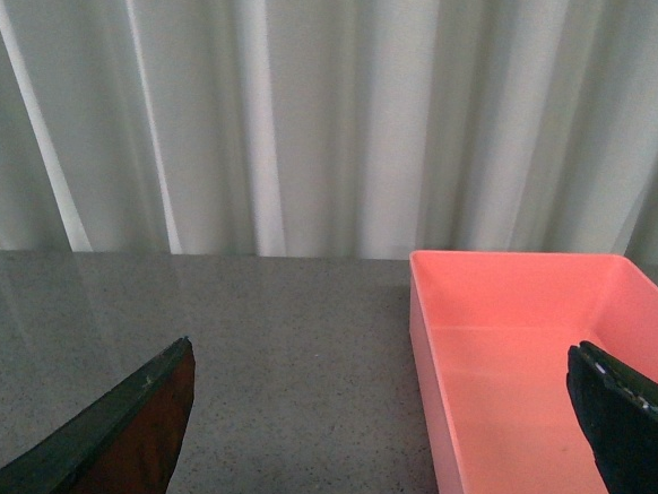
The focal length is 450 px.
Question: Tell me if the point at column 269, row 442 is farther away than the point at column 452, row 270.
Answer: no

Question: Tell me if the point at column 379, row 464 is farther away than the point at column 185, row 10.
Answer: no

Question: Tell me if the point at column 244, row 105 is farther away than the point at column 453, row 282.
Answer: yes

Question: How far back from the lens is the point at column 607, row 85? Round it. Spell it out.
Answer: fifty-eight centimetres

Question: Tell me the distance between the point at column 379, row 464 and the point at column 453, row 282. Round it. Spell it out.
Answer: twenty-three centimetres

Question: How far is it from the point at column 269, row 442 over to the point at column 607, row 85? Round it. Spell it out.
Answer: sixty centimetres

